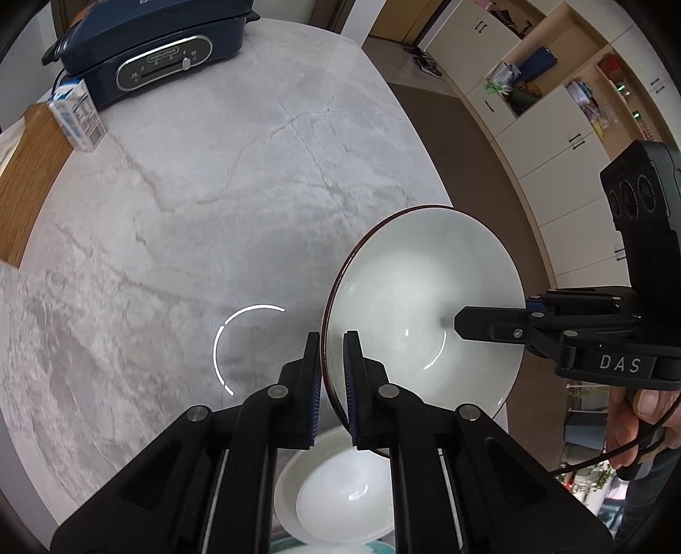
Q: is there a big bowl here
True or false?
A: true
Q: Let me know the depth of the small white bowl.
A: ~239 mm
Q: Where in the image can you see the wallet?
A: I can't tell, because I don't see any wallet.
